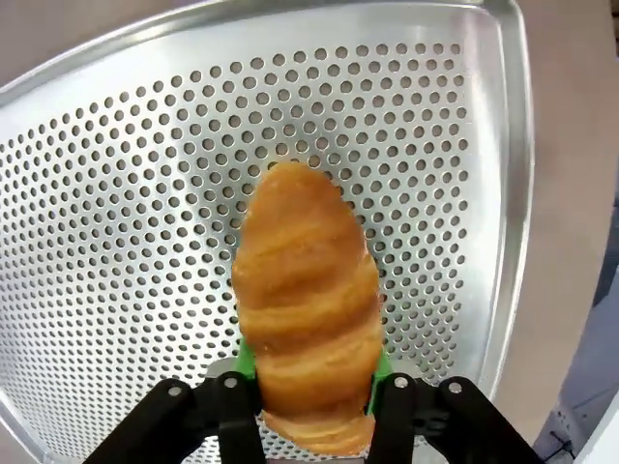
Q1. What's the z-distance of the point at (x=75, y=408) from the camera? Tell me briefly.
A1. The point at (x=75, y=408) sits 195 mm from the camera.

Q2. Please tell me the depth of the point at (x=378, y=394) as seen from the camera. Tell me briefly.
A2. The point at (x=378, y=394) is at a depth of 101 mm.

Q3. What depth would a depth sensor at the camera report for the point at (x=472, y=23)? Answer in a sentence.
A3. In this image, the depth of the point at (x=472, y=23) is roughly 117 mm.

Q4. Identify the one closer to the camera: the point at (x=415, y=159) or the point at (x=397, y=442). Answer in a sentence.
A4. For the point at (x=415, y=159) versus the point at (x=397, y=442), closer to the camera is the point at (x=397, y=442).

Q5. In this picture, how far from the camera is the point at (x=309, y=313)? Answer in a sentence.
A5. The distance between the lens and the point at (x=309, y=313) is 103 mm.

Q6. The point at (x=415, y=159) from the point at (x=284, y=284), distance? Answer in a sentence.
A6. Measured in 3D, the distance from the point at (x=415, y=159) to the point at (x=284, y=284) is 80 mm.

